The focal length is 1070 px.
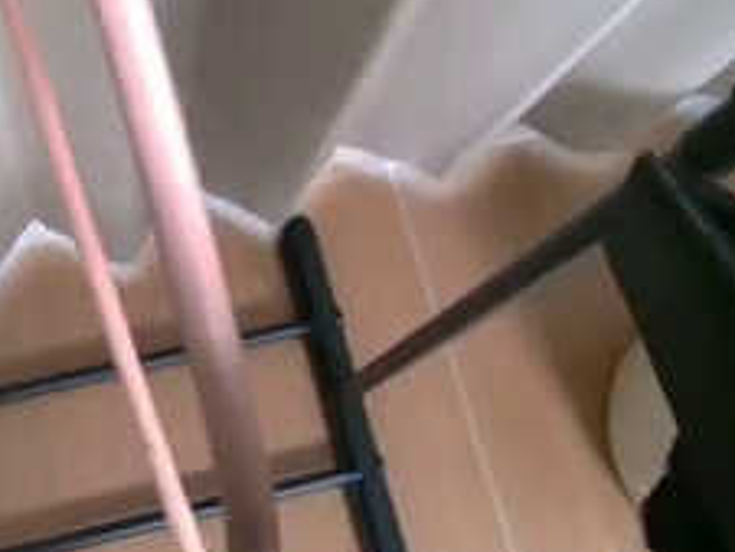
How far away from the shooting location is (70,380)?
112.6cm

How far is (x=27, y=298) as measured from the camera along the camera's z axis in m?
1.156

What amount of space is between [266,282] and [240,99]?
1.009ft

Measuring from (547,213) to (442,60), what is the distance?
0.352m

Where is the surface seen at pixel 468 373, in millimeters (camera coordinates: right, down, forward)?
(107, 109, 1250)

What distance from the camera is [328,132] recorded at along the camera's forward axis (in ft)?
3.180

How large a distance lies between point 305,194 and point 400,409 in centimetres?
26.4

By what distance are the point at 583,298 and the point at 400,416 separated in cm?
26.4

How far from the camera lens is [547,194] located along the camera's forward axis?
4.402 ft

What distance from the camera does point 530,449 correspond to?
48.87 inches

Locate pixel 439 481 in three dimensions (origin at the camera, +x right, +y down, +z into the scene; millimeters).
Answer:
(72, 223, 1205)

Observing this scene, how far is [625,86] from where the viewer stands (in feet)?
3.864

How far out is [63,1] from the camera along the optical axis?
0.682 m

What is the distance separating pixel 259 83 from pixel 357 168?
1.227 ft

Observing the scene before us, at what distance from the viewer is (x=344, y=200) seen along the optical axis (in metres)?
1.275

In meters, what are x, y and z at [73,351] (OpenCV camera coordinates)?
(-0.326, 0.083, 1.152)

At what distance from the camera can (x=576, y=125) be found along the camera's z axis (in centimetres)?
128.2
